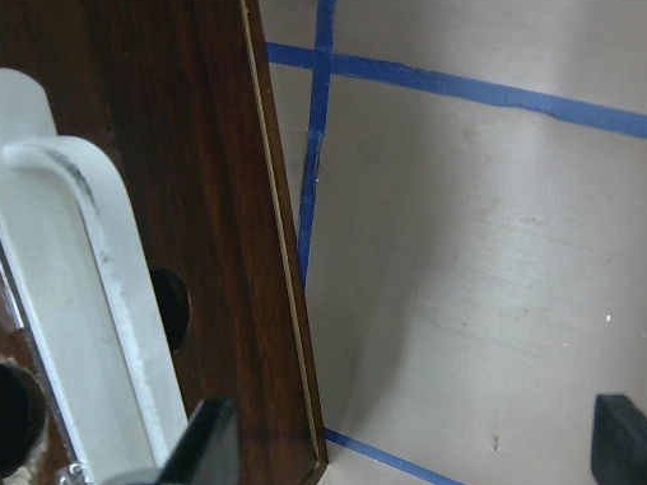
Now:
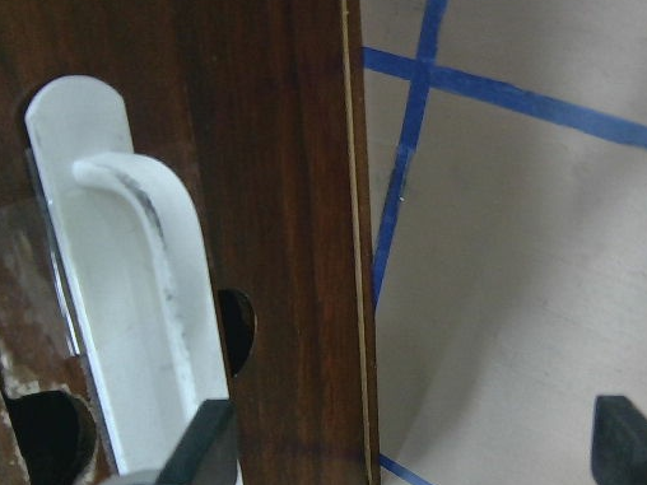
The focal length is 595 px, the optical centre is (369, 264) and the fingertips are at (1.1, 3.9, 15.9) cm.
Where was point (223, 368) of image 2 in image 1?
[163, 333]
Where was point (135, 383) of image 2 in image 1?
[79, 354]
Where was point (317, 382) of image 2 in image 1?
[256, 359]
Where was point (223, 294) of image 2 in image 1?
[155, 274]
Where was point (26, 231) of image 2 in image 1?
out of view
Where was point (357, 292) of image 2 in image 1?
[284, 271]
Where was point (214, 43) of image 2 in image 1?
[124, 40]
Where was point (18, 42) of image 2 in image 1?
out of view
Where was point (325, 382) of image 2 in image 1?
[263, 359]
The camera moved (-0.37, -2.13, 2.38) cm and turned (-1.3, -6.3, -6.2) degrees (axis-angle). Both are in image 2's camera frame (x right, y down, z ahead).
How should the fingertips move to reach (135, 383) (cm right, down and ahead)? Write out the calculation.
Match in image 1: (79, 354)
Lens distortion: small
Corrected for the turn = (79, 354) rotated by (1.3, 6.3, 6.2) degrees = (150, 310)
Disparity in y = 310 − 383 = -73 px
Pixels from centre = 310 − 264 = 46 px
Depth = (focal length × move down − pixels from centre × move ahead) / disparity = (595 × (-2.13) − 46 × 2.38) / (-73) = (-1267.35 − 109.48) / (-73) = -1376.83 / (-73) = 18.9 cm
Right of the camera = (x − centre x) × depth / focal length = (135 − 369) × 18.9 / 595 = -7.4 cm
Down from the camera = (y − centre y) × depth / focal length = (383 − 264) × 18.9 / 595 = 3.8 cm
Offset = (right, down, depth) − fingertips = (-7.4, 3.8, 18.9) − (1.1, 3.9, 15.9) = (-8.5, -0.1, 3.0) cm
Between the fingers? no
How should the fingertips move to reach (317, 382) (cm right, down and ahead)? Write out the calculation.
Match in image 1: (256, 359)
Lens distortion: small
Corrected for the turn = (256, 359) rotated by (1.3, 6.3, 6.2) degrees = (314, 335)
Disparity in y = 335 − 382 = -47 px
Pixels from centre = 335 − 264 = 71 px
Depth = (focal length × move down − pixels from centre × move ahead) / disparity = (595 × (-2.13) − 71 × 2.38) / (-47) = (-1267.35 − 168.98) / (-47) = -1436.33 / (-47) = 30.6 cm
Right of the camera = (x − centre x) × depth / focal length = (317 − 369) × 30.6 / 595 = -2.7 cm
Down from the camera = (y − centre y) × depth / focal length = (382 − 264) × 30.6 / 595 = 6.1 cm
Offset = (right, down, depth) − fingertips = (-2.7, 6.1, 30.6) − (1.1, 3.9, 15.9) = (-3.8, 2.2, 14.7) cm
Between the fingers? no
